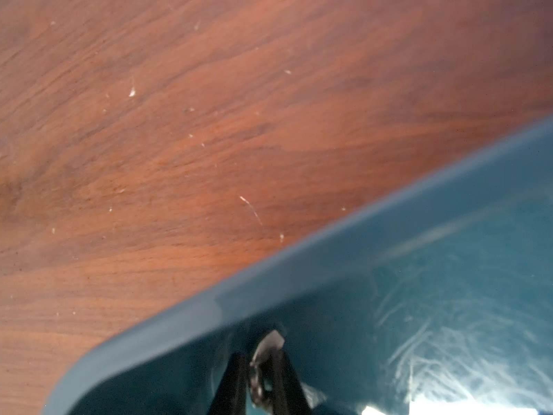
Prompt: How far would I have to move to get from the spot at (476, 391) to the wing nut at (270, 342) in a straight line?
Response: 2.7 inches

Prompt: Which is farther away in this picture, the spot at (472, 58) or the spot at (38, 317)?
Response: The spot at (38, 317)

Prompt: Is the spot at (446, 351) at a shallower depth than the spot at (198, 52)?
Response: Yes

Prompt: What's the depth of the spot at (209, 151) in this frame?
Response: 4.0 inches

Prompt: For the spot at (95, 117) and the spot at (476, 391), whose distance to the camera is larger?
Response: The spot at (95, 117)

